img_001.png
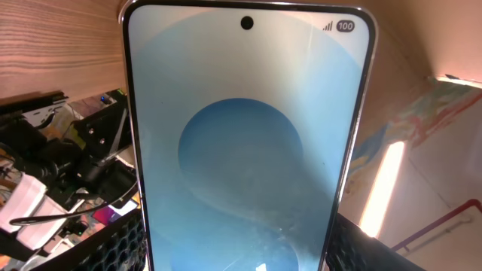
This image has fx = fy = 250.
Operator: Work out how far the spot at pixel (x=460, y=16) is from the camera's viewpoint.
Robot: 58.8 centimeters.
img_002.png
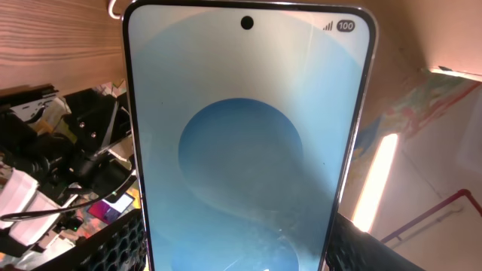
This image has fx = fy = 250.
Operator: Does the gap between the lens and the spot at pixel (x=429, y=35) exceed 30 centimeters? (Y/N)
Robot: Y.
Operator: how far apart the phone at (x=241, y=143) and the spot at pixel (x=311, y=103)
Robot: 2.5 centimeters.
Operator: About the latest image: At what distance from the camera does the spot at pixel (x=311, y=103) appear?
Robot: 7.2 centimeters.
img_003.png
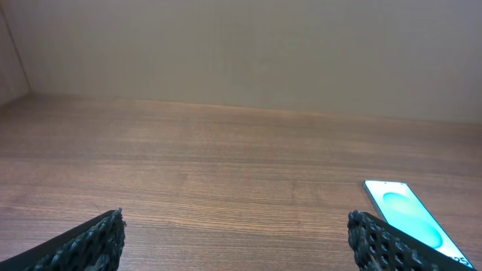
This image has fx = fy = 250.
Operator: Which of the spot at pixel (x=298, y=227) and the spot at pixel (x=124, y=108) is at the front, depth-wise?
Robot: The spot at pixel (x=298, y=227).
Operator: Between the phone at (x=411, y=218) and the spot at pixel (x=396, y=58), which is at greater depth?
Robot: The spot at pixel (x=396, y=58).
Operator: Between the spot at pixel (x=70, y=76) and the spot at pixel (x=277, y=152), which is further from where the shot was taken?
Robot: The spot at pixel (x=70, y=76).
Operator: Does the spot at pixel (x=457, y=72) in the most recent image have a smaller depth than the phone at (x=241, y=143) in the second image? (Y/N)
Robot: N.
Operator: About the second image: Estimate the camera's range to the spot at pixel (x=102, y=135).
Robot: 33.4 centimeters.
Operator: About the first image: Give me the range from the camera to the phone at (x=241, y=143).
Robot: 7.7 centimeters.
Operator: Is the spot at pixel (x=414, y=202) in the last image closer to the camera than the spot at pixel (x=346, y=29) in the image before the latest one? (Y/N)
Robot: N.
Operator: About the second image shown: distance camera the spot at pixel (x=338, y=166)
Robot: 7.9 centimeters.
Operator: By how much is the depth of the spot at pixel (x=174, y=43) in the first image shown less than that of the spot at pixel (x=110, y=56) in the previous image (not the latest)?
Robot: 60.8 centimeters.
